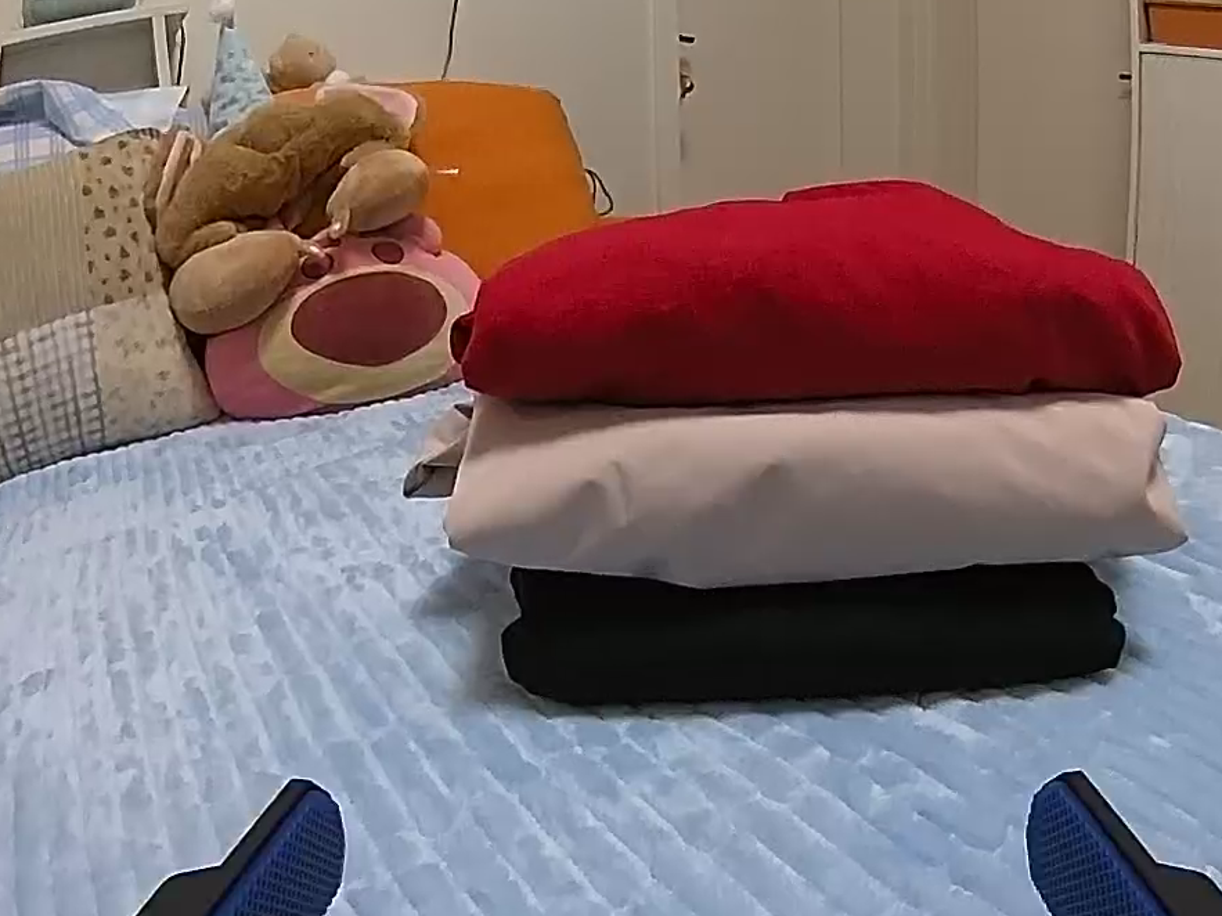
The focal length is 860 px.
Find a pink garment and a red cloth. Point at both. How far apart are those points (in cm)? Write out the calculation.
Pink garment: pixel (849, 489), depth: about 32.2 cm
Red cloth: pixel (879, 289), depth: about 31.4 cm
Offset across the image: about 7.8 cm
Depth offset = 32.2 - 31.4 = 0.8 cm
Total distance = sqrt(offset across the image^2 + depth offset^2) = sqrt(7.8^2 + 0.8^2) = 7.8 cm
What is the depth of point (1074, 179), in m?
2.064
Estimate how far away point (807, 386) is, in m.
0.327
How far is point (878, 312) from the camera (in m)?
0.314
